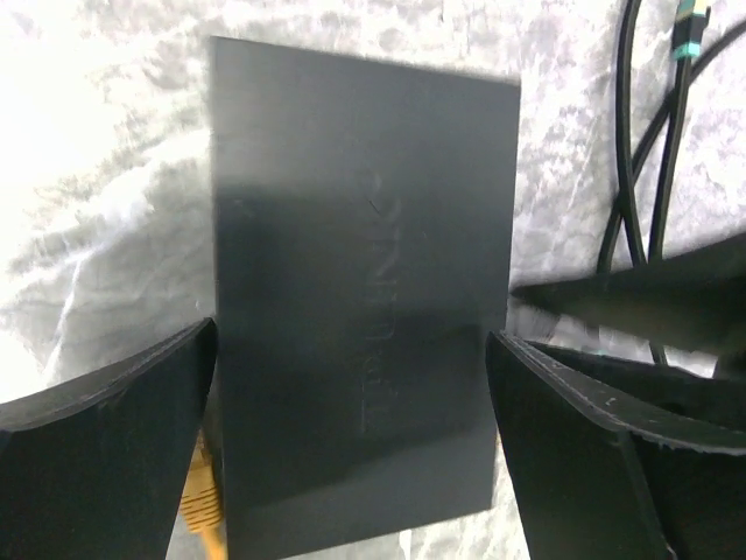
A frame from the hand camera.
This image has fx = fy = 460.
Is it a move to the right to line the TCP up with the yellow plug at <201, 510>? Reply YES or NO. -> NO
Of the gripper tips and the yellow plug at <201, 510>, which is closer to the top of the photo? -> the gripper tips
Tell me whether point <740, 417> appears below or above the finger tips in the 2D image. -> below
